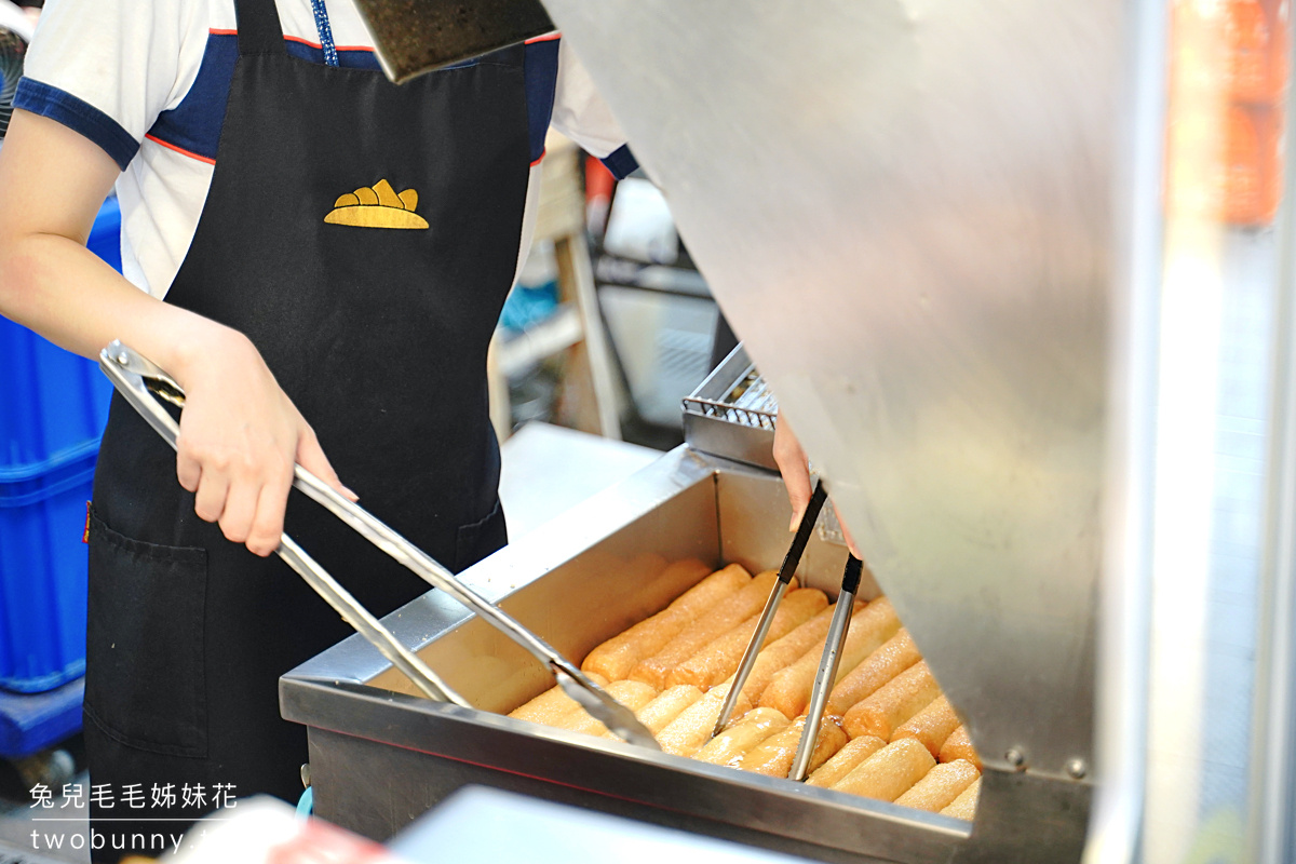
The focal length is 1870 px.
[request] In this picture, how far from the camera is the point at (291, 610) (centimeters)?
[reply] 124.1
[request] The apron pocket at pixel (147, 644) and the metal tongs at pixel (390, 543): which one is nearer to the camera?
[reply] metal tongs
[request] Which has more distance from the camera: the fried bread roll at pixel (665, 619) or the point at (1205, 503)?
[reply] fried bread roll at pixel (665, 619)
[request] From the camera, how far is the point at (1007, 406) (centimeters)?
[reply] 71.7
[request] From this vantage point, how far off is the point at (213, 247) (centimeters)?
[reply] 116.2
